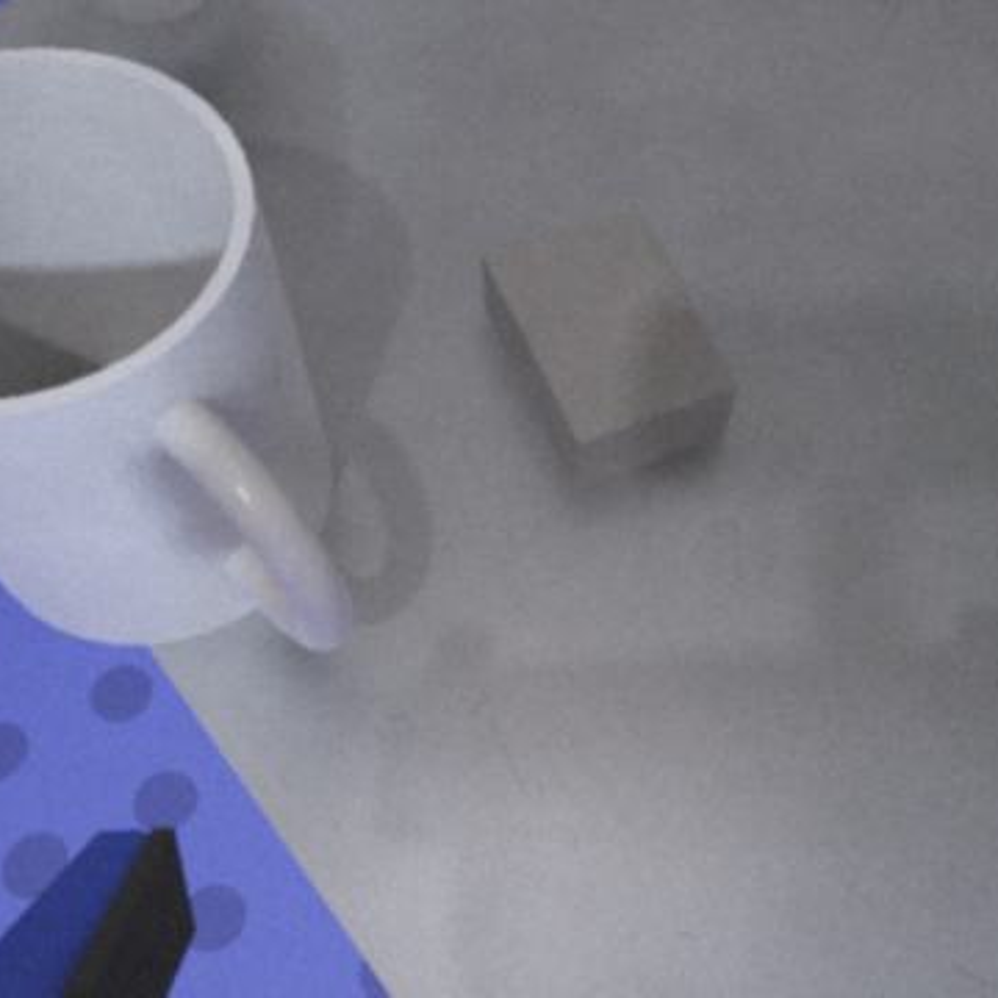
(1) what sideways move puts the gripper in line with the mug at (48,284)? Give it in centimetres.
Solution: Approximately 12.6 cm to the left.
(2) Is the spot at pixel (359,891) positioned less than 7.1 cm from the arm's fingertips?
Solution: no
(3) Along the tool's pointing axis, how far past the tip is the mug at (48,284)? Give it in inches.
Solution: Around 6.5 in forward.
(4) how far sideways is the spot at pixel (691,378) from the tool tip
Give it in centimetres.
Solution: Roughly 1.6 cm to the right.
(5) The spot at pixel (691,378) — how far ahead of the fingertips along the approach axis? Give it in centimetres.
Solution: 17.2 cm from the fingertips.
